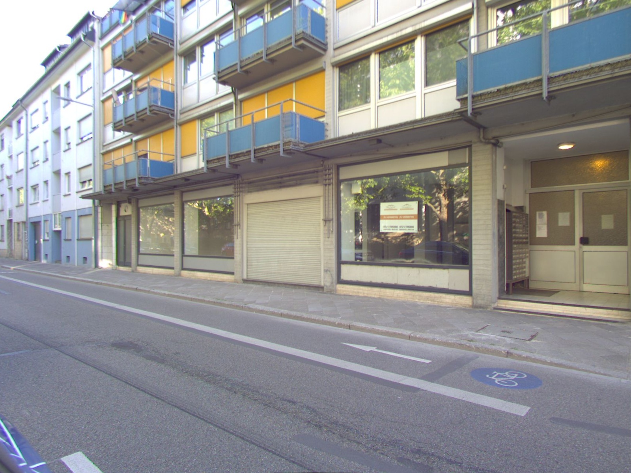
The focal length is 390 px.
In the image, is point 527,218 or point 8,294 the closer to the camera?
point 527,218

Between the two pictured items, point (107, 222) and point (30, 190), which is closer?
point (107, 222)

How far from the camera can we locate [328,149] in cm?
950

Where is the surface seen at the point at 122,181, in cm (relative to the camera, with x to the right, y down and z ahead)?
(-789, -218, 1609)

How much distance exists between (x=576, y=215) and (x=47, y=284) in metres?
18.1

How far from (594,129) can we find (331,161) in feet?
18.8

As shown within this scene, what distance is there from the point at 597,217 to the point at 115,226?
1984 cm

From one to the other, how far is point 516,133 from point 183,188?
1193cm

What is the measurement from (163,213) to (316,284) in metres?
11.6

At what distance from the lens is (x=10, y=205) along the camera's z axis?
3695 centimetres

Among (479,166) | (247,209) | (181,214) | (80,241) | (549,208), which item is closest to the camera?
(479,166)

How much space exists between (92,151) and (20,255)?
17.7m

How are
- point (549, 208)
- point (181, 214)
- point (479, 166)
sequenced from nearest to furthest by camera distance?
point (479, 166), point (549, 208), point (181, 214)

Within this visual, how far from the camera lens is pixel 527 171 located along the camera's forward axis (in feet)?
31.4

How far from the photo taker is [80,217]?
931 inches

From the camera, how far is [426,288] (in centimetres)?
879

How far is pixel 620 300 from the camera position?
8.37 m

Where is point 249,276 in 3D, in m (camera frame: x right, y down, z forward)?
(-2.16, 1.29, 12.94)

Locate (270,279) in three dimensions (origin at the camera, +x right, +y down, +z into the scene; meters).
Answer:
(-1.40, 1.31, 12.26)

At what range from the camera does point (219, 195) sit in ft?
46.2

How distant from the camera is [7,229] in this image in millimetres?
36738

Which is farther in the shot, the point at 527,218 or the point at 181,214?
the point at 181,214

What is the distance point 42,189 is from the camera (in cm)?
2877
